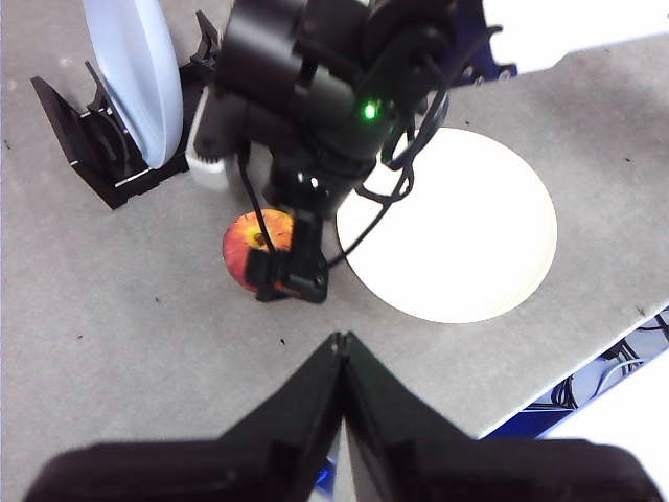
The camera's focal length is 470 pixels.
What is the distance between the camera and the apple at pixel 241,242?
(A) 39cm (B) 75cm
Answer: (A)
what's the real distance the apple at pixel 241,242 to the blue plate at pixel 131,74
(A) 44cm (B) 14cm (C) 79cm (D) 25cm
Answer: (D)
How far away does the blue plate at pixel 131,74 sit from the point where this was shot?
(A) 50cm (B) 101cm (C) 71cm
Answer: (A)
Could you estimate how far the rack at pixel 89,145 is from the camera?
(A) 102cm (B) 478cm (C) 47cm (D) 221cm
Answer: (C)
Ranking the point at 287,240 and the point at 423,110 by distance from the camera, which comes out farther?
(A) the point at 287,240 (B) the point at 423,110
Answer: (A)
